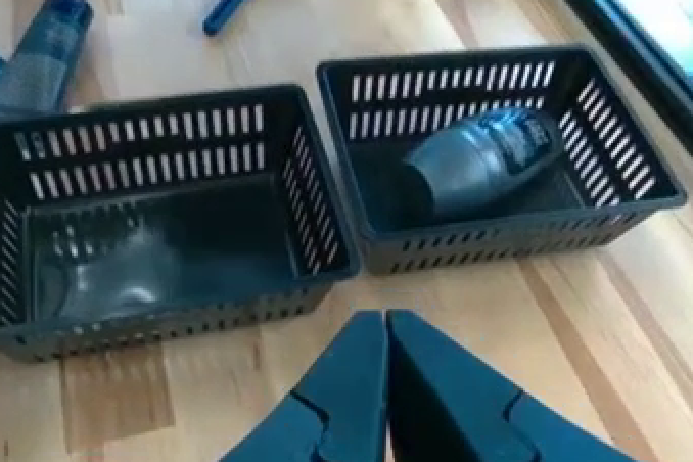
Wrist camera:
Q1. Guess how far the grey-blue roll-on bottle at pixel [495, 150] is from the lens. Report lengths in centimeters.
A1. 32.3 cm.

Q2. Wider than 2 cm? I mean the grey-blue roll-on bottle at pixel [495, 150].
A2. Yes.

